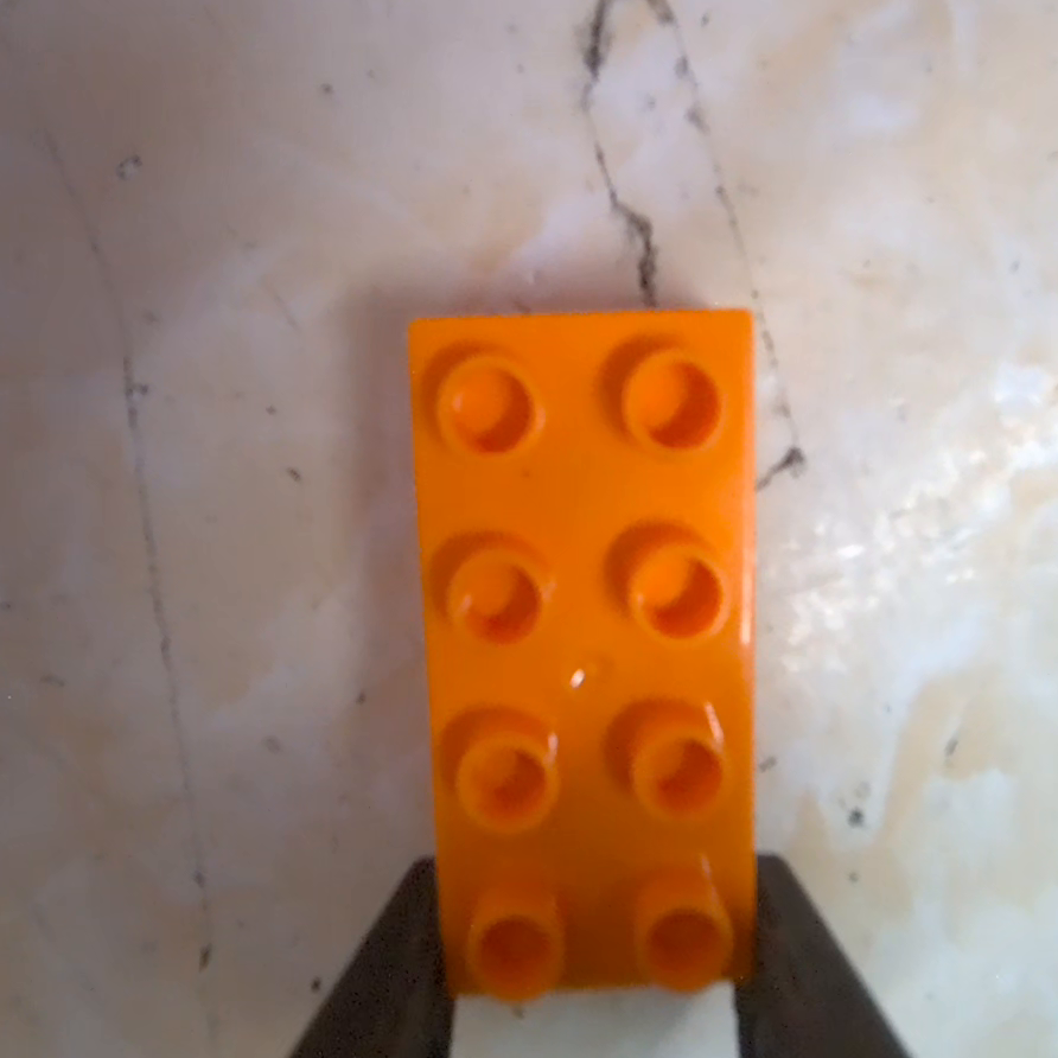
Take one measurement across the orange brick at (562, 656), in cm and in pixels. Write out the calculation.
True size ≈ 3.2 cm
Endpoints: (428, 661), (752, 650)
Size in the image = sqrt((752 - 428)^2 + (661 - 650)^2) = 324 px
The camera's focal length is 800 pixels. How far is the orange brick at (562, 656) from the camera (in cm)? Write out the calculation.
Distance from the camera = focal length * true size / size in the image = 800 * 3.2 / 324 = 7.9 cm
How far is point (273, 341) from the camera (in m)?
0.090
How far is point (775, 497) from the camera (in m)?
0.094
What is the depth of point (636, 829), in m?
0.081
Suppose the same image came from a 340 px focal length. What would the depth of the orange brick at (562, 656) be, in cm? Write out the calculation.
Distance from the camera = focal length * true size / size in the image = 340 * 3.2 / 324 = 3.4 cm
